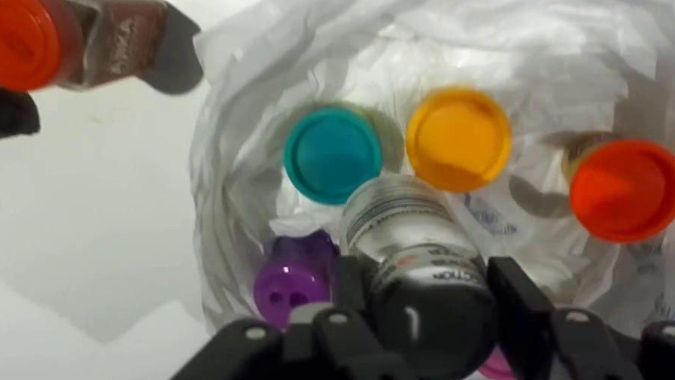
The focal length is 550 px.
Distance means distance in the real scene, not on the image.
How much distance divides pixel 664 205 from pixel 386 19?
0.533 ft

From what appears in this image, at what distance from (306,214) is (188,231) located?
0.090 meters

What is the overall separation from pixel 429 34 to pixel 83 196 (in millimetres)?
253

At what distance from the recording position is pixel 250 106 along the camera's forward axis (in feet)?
0.904

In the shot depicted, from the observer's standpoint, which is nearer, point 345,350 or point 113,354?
point 345,350

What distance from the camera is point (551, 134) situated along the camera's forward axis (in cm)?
31.2

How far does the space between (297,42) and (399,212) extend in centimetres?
11.2

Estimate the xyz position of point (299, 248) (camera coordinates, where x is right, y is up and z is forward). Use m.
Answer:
(-0.023, -0.035, 0.327)

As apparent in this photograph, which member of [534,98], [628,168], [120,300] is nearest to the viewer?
[628,168]

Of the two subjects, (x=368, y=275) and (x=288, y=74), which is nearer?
(x=368, y=275)

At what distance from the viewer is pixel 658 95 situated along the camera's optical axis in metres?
0.282

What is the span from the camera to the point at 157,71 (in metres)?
0.338

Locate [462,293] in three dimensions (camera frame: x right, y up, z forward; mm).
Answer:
(33, -28, 148)

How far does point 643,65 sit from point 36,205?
0.384 meters

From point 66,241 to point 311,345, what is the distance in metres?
0.330

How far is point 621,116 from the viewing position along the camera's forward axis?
303mm

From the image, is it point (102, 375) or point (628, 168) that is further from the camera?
point (102, 375)

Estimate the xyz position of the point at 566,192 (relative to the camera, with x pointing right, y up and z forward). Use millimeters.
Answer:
(132, -2, 322)

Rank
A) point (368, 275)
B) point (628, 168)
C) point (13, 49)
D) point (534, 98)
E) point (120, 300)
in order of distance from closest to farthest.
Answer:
point (368, 275) < point (13, 49) < point (628, 168) < point (534, 98) < point (120, 300)

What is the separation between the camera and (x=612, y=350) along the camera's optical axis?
0.362ft

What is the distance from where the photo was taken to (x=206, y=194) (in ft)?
0.896

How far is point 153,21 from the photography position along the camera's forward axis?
30.5 cm

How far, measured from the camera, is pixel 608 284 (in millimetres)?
325
